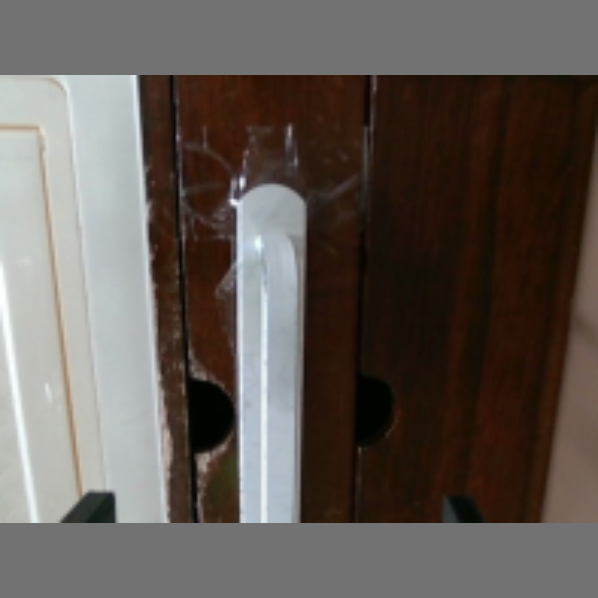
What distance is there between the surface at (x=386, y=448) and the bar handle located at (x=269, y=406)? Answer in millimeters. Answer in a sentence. The distance of the surface at (x=386, y=448) from the bar handle located at (x=269, y=406) is about 89 mm.
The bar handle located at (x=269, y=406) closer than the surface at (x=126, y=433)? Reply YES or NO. YES
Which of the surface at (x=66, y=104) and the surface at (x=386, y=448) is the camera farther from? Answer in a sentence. Checking the surface at (x=66, y=104) against the surface at (x=386, y=448), the farther from the camera turns out to be the surface at (x=386, y=448).
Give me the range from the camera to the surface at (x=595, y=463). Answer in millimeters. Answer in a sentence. In camera coordinates, the surface at (x=595, y=463) has a depth of 275 mm.
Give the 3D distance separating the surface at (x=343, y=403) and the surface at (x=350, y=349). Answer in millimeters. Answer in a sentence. The Euclidean distance from the surface at (x=343, y=403) to the surface at (x=350, y=349) measures 29 mm.
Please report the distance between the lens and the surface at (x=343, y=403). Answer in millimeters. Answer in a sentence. Measured from the camera, the surface at (x=343, y=403) is 275 mm away.
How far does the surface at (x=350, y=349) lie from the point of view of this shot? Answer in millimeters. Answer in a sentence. The surface at (x=350, y=349) is at a depth of 267 mm.
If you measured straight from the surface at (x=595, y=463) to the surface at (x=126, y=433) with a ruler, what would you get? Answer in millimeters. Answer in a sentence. The actual distance between the surface at (x=595, y=463) and the surface at (x=126, y=433) is close to 234 mm.
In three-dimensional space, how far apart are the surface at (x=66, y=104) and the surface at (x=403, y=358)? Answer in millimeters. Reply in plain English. Straight-line distance, the surface at (x=66, y=104) to the surface at (x=403, y=358): 187 mm.
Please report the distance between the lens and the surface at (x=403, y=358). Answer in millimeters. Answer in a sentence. From the lens, the surface at (x=403, y=358) is about 273 mm away.
